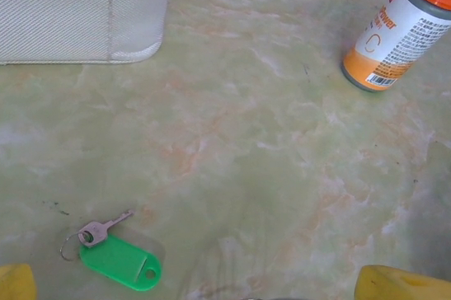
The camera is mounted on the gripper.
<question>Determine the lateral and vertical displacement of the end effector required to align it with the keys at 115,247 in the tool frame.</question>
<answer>left by 5 cm, then down by 6 cm</answer>
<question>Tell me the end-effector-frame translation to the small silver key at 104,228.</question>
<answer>left by 5 cm, then down by 6 cm, then forward by 8 cm</answer>
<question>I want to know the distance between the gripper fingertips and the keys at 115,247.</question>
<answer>11 cm</answer>
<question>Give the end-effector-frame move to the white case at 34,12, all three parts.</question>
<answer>left by 11 cm, then up by 5 cm, then forward by 16 cm</answer>
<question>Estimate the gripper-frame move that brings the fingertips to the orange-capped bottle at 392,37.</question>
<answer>right by 17 cm, then up by 3 cm, then forward by 22 cm</answer>
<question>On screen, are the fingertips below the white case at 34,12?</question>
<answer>yes</answer>
